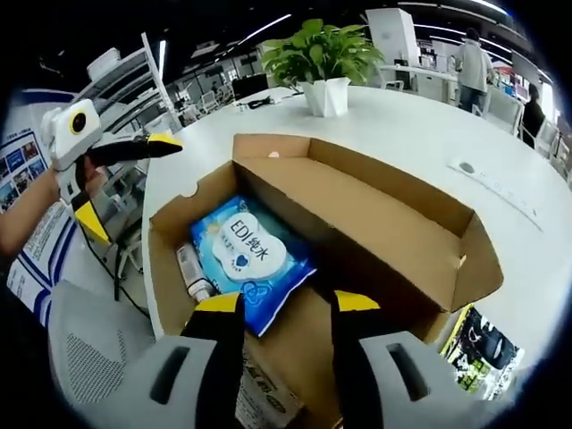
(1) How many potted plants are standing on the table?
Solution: One potted plant
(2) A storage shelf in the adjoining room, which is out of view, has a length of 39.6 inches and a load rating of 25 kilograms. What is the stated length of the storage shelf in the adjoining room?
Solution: The stated length of the storage shelf is 39.6 inches.
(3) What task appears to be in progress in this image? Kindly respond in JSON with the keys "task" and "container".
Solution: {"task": "placing items into or removing items from a box", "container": "open cardboard box"}
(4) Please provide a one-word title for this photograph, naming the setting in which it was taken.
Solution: Office
(5) does the surface at <287, 292> sit closer to the lens than the potted plant at <322, 58> does
Yes or no?
Solution: Yes
(6) What's the range from the camera to the soft blue wipes pack at <250, 259>? Roughly is fine.
Solution: About 0.20 meters
